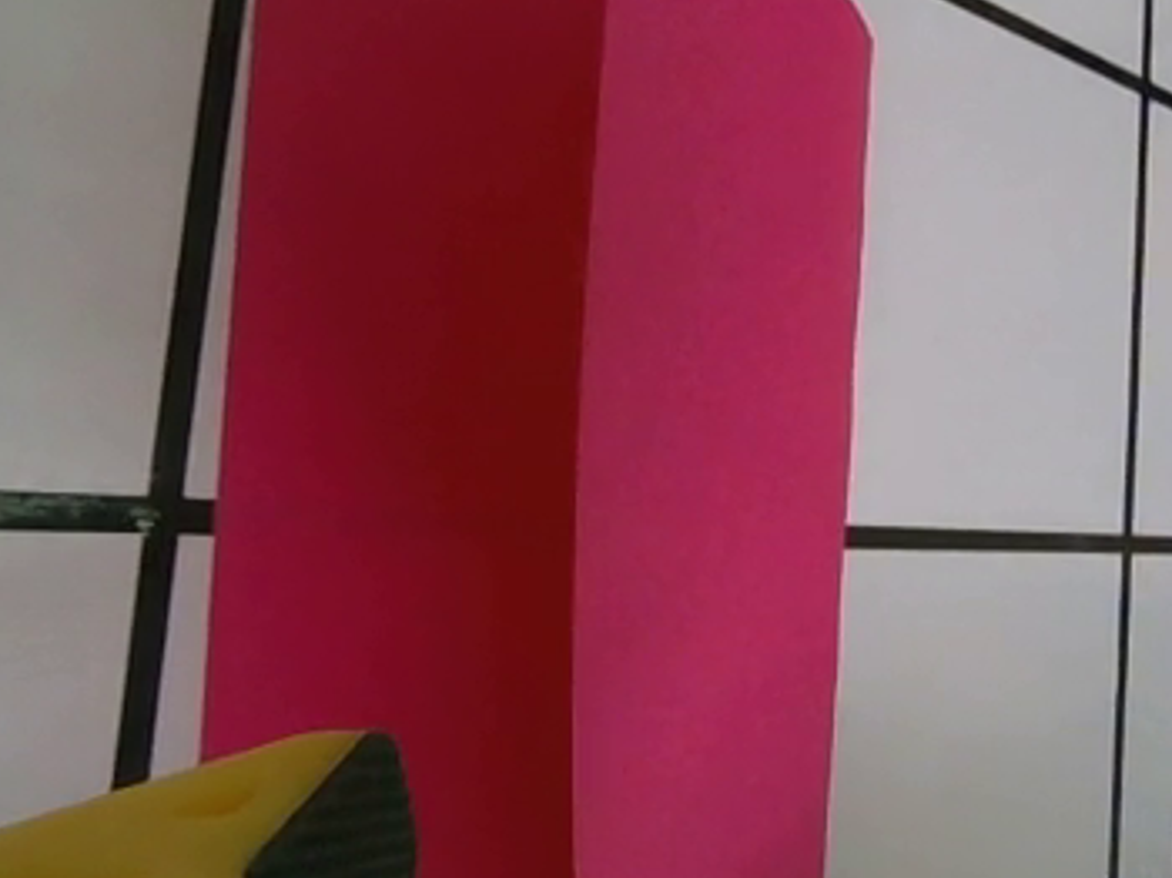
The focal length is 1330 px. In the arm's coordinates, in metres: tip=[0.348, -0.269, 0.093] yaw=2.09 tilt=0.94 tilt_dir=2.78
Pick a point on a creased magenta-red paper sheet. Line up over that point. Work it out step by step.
Creased magenta-red paper sheet: at (534, 470)
Going straight down, the gripper lands at: (264, 651)
Error right in the image ~ 0.036 m
Error up in the image ~ 0.020 m
Image right, in the arm's axes = (cos(yaw), sin(yaw)) = (cos(2.09), sin(2.09)) = (-0.496, 0.868)
Image up, in the arm's axes = (-sin(yaw), cos(yaw)) = (-0.868, -0.496)
Move = error right * image right + error up * image up = 0.036 * (-0.496, 0.868) + 0.020 * (-0.868, -0.496) = (-0.035, 0.021) m
Goal = tip + move = (0.348, -0.269) + (-0.035, 0.021) = (0.313, -0.248) m
Length of the move = sqrt((-0.035)**2 + 0.021**2) = 0.041 m
Lined up to begin with (within 0.02 m)? 0.041 >= 0.02, so no
